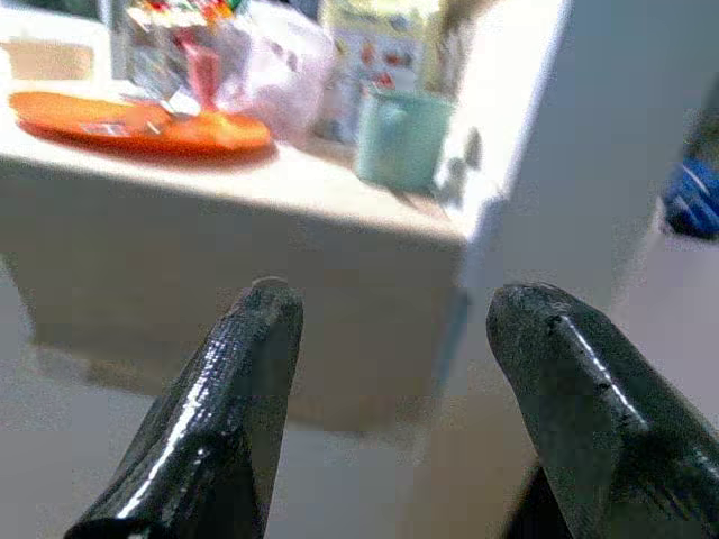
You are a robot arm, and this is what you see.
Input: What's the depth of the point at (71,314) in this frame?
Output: ~14.0 in
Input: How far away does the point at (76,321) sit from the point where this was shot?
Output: ~14.1 in
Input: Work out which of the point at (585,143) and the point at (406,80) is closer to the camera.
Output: The point at (585,143)
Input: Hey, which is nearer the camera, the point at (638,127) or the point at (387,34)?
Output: The point at (638,127)
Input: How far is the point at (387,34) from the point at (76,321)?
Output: ~17.8 in
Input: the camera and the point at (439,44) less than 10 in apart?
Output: No
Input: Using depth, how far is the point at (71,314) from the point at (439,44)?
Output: ~19.6 in
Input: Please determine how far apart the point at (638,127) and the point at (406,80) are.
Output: ~14.1 in
